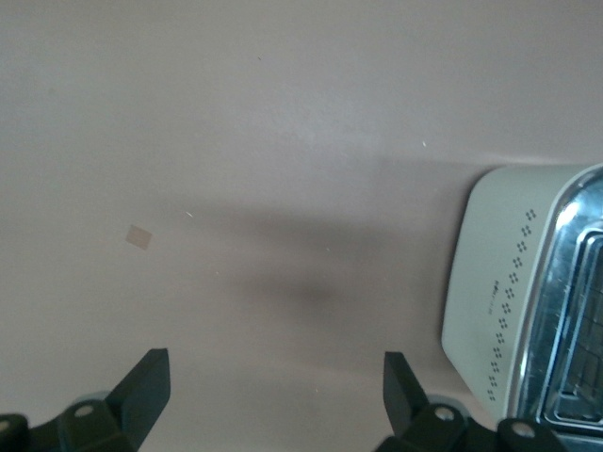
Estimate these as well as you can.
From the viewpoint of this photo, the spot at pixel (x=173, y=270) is 0.458 metres away.
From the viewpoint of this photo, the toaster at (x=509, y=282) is 0.303 metres away.
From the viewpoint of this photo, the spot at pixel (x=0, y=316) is 0.475 metres away.
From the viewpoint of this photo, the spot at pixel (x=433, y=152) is 0.426 metres away.
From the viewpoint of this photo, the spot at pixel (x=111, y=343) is 0.476 metres away.
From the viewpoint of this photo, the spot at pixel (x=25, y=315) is 0.474 metres away.
